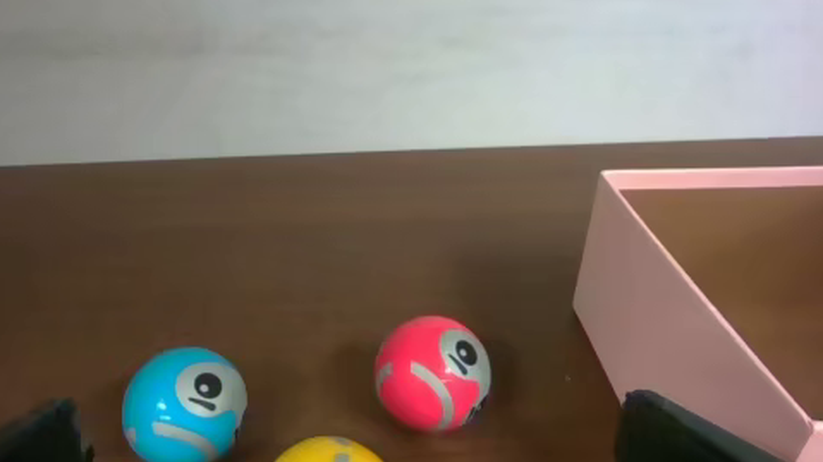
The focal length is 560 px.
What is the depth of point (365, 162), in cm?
60.5
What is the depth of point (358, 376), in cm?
33.6
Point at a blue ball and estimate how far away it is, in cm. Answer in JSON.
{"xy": [186, 399], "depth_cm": 25.1}
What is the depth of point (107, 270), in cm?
44.2
